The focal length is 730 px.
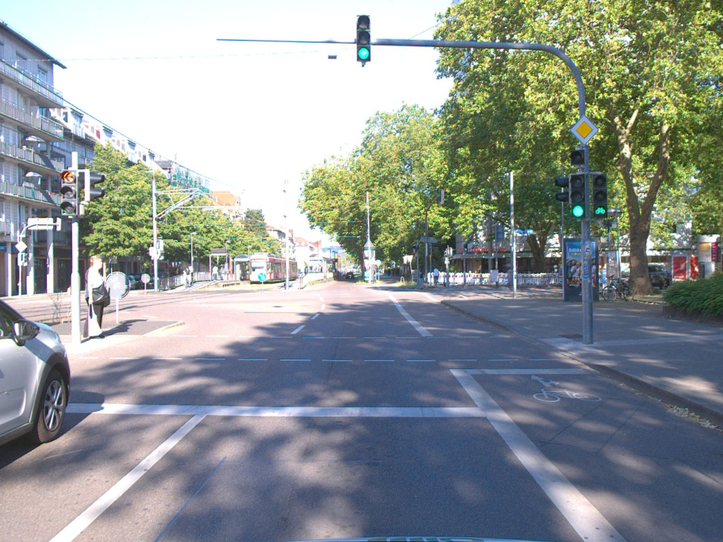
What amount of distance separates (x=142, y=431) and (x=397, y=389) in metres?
3.51

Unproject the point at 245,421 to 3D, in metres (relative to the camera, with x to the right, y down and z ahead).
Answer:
(-1.19, 1.47, 7.50)

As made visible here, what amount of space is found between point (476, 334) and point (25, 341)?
1260 cm

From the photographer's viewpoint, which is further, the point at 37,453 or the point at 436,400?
the point at 436,400

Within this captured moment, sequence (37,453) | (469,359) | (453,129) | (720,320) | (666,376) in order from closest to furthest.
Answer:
1. (37,453)
2. (666,376)
3. (469,359)
4. (720,320)
5. (453,129)

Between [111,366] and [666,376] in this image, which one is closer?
[666,376]

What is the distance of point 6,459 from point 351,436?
2.91 m

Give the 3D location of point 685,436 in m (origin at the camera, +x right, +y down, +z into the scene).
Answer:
(3.09, 1.50, 6.86)

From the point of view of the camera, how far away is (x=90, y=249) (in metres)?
75.2

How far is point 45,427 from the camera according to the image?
6227 mm

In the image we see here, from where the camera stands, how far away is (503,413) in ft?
26.0

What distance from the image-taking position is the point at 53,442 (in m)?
6.29

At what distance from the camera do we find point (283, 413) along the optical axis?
7.94m

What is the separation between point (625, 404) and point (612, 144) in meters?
34.6

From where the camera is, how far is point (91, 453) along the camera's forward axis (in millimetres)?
6216

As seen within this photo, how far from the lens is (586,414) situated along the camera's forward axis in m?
7.85

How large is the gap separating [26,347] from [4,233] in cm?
5308

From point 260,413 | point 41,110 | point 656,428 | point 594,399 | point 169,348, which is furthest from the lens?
point 41,110

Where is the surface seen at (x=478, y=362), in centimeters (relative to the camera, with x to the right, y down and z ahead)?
(193, 144, 1201)

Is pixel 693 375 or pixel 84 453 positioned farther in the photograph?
pixel 693 375

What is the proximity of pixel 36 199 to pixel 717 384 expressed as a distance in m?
58.9

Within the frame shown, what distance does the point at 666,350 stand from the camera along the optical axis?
12514mm

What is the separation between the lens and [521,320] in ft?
66.2
